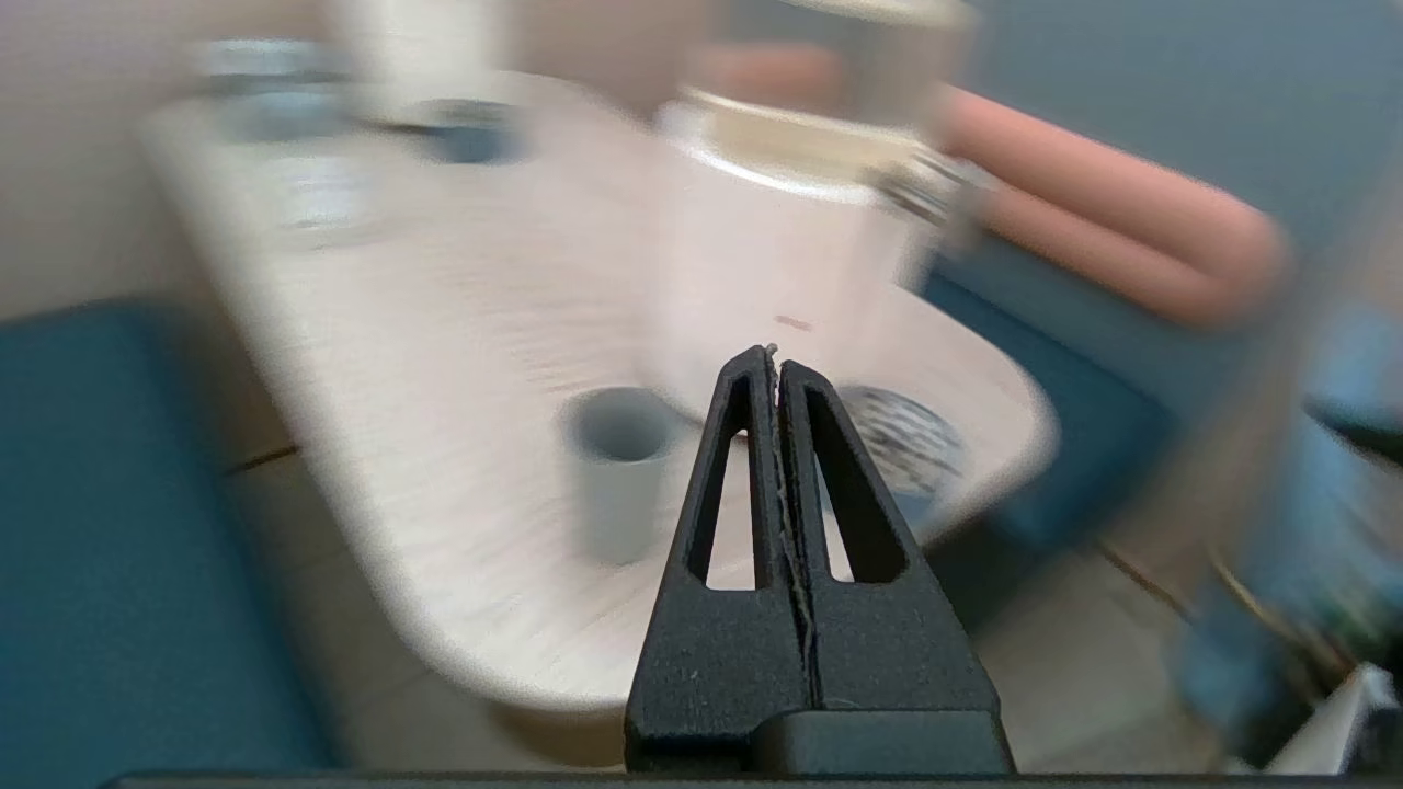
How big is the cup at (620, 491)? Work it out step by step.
Actual size ≈ 13.1 cm
Edges: (620, 388), (620, 564)
Size in the image = 564 - 388 = 176 px
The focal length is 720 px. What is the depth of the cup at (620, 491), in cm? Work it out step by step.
Distance = focal length * actual size / size in the image = 720 * 13.1 / 176 = 53.6 cm
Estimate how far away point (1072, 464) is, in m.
1.135
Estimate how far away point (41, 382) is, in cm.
102.0
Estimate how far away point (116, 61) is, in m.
1.018
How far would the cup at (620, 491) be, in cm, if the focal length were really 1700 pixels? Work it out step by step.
Distance = focal length * actual size / size in the image = 1700 * 13.1 / 176 = 126.5 cm
